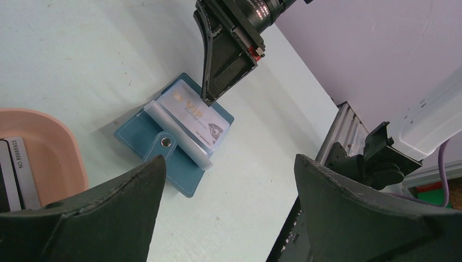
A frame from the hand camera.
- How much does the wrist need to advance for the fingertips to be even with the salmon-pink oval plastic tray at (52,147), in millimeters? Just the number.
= 40
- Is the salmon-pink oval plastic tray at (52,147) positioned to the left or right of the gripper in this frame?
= left
